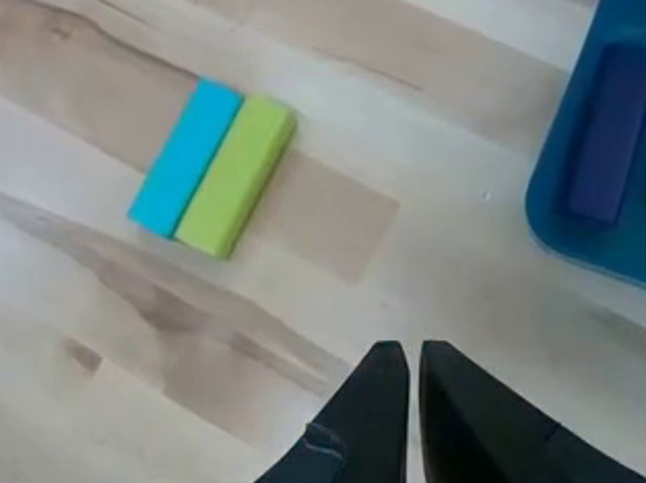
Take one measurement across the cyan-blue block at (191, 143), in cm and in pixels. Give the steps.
Physical size ≈ 7.6 cm
Edge pixels: (146, 228), (222, 86)
Apparent size = √((222 − 146)² + (228 − 86)²) = 161 px
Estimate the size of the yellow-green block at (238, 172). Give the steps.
Physical size ≈ 7.5 cm
Edge pixels: (199, 248), (275, 104)
Apparent size = √((275 − 199)² + (248 − 104)²) = 163 px
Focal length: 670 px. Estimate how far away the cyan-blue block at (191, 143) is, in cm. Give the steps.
Depth = focal length × physical size / apparent size = 670 × 7.6 / 161 = 31.6 cm
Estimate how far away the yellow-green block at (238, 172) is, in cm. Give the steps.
Depth = focal length × physical size / apparent size = 670 × 7.5 / 163 = 30.8 cm
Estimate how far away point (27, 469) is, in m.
0.328
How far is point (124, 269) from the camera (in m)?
0.330
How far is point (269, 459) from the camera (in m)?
0.308
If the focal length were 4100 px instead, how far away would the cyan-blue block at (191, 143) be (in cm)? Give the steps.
Depth = focal length × physical size / apparent size = 4100 × 7.6 / 161 = 193.5 cm
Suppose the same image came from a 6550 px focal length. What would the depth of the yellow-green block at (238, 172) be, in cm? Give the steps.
Depth = focal length × physical size / apparent size = 6550 × 7.5 / 163 = 301.4 cm
